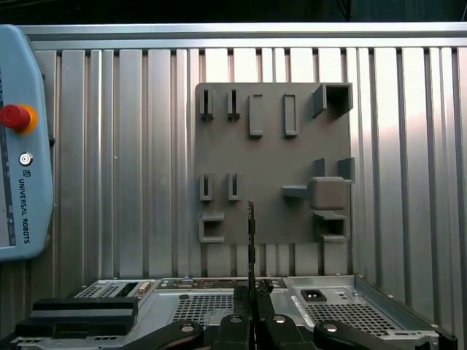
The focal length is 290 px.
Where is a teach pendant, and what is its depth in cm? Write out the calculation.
Position in the image: (25, 197)
Opposite edges: (26, 37), (26, 258)
Apparent span = 258 - 37 = 221 px
True span ≈ 27.4 cm
Distance = focal length * true span / apparent span = 290 * 27.4 / 221 = 36.0 cm
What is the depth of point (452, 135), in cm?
39.8
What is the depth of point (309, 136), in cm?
38.8
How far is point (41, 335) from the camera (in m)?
0.231
